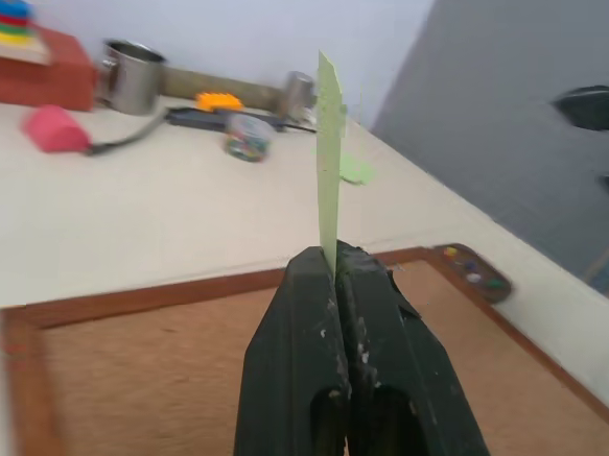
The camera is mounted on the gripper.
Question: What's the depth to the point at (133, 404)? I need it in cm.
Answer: 21.0

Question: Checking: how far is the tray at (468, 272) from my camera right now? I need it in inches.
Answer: 18.9

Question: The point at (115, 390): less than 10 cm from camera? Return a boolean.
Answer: false

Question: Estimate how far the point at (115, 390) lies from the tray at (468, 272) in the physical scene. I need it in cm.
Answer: 39.6

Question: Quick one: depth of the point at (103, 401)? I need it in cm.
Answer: 20.6

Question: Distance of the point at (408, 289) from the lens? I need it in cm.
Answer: 40.3

